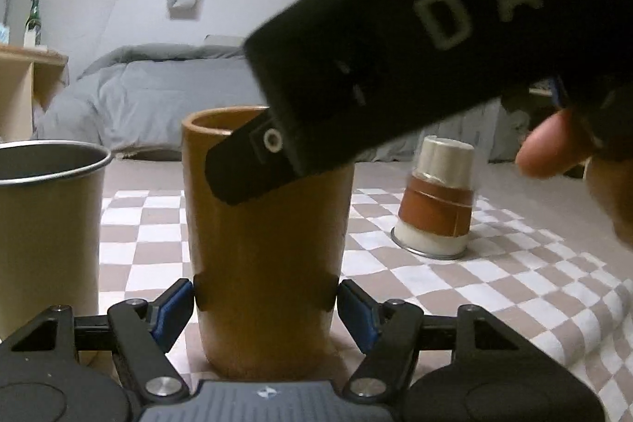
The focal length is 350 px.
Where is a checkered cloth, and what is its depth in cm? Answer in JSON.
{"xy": [498, 284], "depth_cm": 24.7}
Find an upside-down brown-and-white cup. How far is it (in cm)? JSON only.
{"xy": [435, 201], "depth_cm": 28.8}
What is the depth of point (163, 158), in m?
0.953
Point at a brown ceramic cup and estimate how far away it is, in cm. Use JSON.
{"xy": [266, 238], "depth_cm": 11.4}
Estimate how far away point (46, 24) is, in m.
1.052
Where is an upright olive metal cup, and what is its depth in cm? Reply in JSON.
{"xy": [26, 229], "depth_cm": 10.3}
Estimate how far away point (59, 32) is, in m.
1.080
